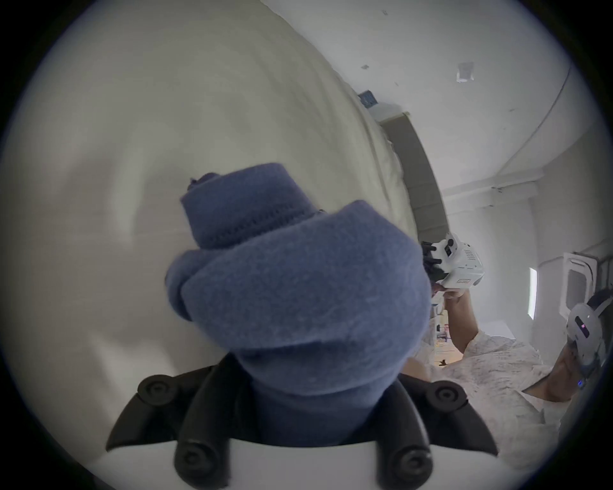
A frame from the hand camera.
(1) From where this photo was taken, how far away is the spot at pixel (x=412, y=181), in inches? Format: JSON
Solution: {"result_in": 46.1}
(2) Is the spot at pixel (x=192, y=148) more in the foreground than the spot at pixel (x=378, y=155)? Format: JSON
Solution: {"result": true}
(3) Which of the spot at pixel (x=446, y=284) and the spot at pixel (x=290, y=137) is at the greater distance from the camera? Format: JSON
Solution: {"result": "spot at pixel (x=446, y=284)"}
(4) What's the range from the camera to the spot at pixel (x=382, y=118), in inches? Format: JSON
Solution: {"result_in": 49.1}
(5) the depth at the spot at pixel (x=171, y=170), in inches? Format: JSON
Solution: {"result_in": 3.8}
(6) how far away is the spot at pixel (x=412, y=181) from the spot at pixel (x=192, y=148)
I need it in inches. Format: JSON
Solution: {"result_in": 56.9}
